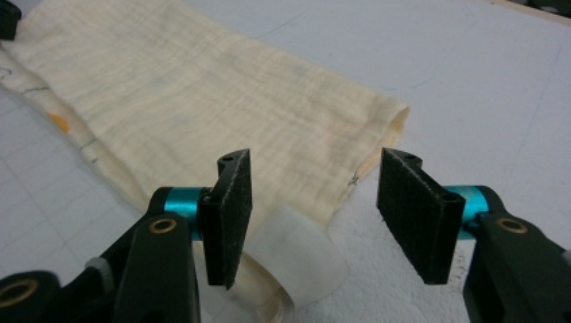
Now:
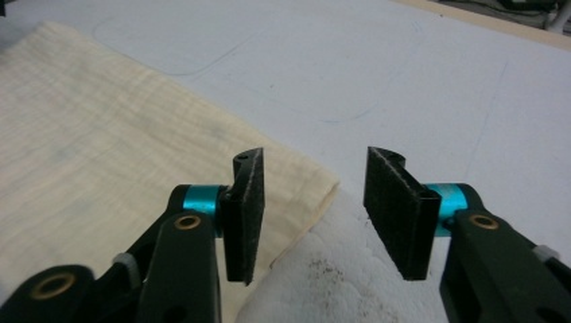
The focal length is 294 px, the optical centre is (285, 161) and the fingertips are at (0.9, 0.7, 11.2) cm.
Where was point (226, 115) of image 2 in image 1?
[305, 61]
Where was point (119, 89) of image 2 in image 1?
[205, 30]
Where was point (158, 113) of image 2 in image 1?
[243, 53]
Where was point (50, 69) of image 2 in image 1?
[139, 9]
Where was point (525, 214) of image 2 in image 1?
out of view
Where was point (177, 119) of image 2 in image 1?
[261, 58]
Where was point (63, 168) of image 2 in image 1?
[163, 91]
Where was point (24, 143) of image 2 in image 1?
[128, 70]
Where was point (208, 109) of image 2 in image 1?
[288, 55]
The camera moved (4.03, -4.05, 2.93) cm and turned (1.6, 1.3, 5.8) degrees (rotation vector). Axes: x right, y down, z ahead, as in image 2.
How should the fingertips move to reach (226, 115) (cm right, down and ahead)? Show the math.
Match in image 1: (305, 61)
Lens distortion: small
With the camera's turn undone = (305, 61) rotated by (-1.6, -1.3, -5.8) degrees = (288, 69)
Disparity in x = 288 - 226 = 62 px
Pixels from centre = 288 - 285 = 3 px
Depth = (focal length × move right - pixels from centre × move ahead) / disparity = (294 × 4.03 - 3 × 2.93) / 62 = (1184.82 - 8.79) / 62 = 1176.03 / 62 = 19.0 cm
Right of the camera = (x - centre x) × depth / focal length = (226 - 285) × 19.0 / 294 = -3.8 cm
Down from the camera = (y - centre y) × depth / focal length = (115 - 161) × 19.0 / 294 = -3.0 cm
From the fingertips = (right, down, depth) - fingertips = (-3.8, -3.0, 19.0) - (0.9, 0.7, 11.2) = (-4.7, -3.7, 7.8) cm
Between the fingers? no
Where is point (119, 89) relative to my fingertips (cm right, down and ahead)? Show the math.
Match in image 1: (205, 30)
Lens distortion: small
With the camera's turn undone = (205, 30) rotated by (-1.6, -1.3, -5.8) degrees = (186, 48)
Disparity in x = 186 - 119 = 67 px
Pixels from centre = 186 - 285 = -99 px
Depth = (focal length × move right - pixels from centre × move ahead) / disparity = (294 × 4.03 - (-99) × 2.93) / 67 = (1184.82 - (-290.07)) / 67 = 1474.89 / 67 = 22.0 cm
Right of the camera = (x - centre x) × depth / focal length = (119 - 285) × 22.0 / 294 = -12.4 cm
Down from the camera = (y - centre y) × depth / focal length = (89 - 161) × 22.0 / 294 = -5.4 cm
From the fingertips = (right, down, depth) - fingertips = (-12.4, -5.4, 22.0) - (0.9, 0.7, 11.2) = (-13.3, -6.1, 10.8) cm
Between the fingers? no
